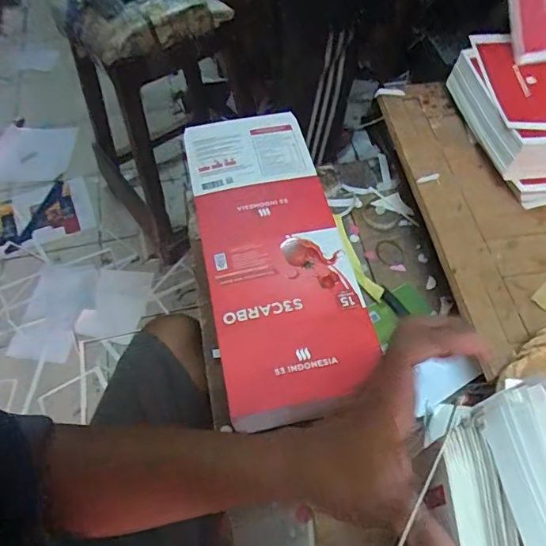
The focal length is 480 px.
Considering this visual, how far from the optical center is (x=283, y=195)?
553 mm

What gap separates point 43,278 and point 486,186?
53.62 inches

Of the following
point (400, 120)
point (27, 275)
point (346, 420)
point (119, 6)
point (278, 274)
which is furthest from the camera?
point (27, 275)

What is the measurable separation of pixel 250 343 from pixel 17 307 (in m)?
1.248

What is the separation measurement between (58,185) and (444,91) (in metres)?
1.433

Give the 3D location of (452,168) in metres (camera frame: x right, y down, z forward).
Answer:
(0.207, -0.121, 0.554)

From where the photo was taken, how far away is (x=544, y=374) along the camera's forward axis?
41.2 cm

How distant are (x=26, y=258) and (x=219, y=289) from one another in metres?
1.322

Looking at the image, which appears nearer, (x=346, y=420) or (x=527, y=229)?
(x=346, y=420)

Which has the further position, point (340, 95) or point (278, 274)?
point (340, 95)

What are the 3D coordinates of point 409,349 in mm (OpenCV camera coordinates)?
(75, 42, 263)

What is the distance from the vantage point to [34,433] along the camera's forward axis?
38.4 centimetres

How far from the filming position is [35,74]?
2.183m

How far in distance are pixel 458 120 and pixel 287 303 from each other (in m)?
0.338

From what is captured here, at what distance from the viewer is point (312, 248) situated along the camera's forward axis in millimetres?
504

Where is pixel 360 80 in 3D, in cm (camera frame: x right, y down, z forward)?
(29.2, -64.3, 160.3)

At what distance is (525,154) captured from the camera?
50.4 centimetres

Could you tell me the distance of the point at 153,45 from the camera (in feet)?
3.184

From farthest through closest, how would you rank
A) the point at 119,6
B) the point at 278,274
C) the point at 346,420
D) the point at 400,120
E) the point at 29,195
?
the point at 29,195 > the point at 119,6 > the point at 400,120 > the point at 278,274 > the point at 346,420

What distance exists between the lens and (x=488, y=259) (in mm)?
483

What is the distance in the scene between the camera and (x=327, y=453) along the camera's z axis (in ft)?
0.962

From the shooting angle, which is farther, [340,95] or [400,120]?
[340,95]

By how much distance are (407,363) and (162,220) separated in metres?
1.360
